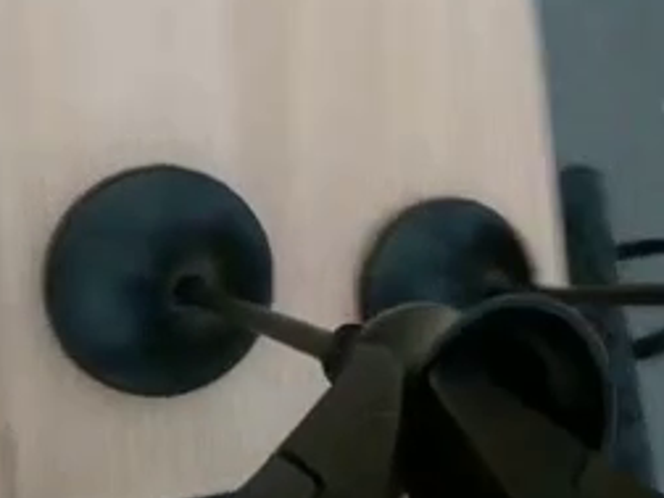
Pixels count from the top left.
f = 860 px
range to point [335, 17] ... 0.29 m
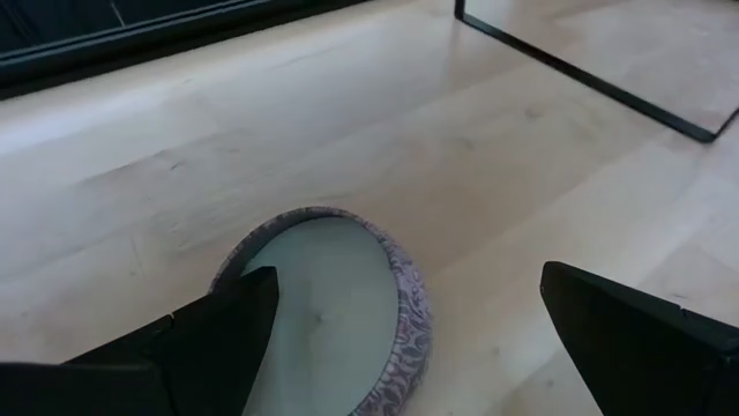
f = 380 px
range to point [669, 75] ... 0.23 m
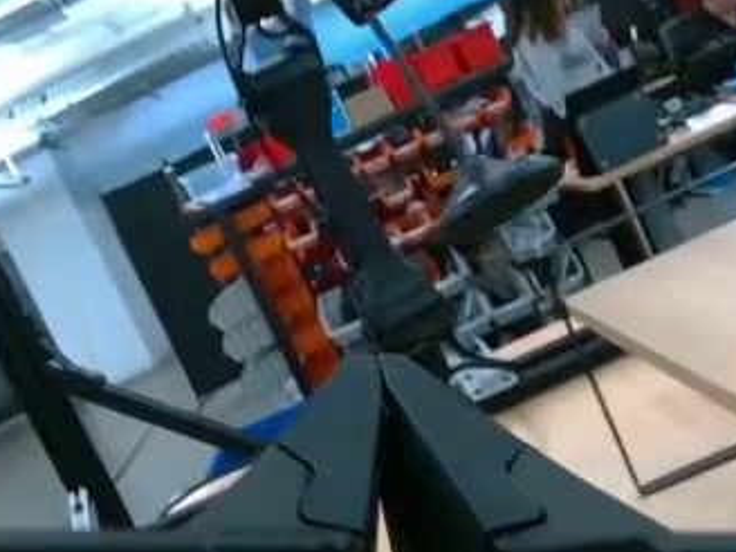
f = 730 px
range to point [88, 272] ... 4.73 m
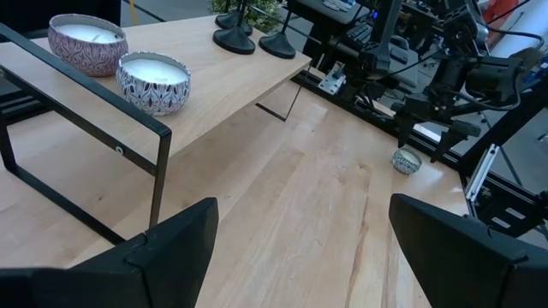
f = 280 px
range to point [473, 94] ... 0.53 m
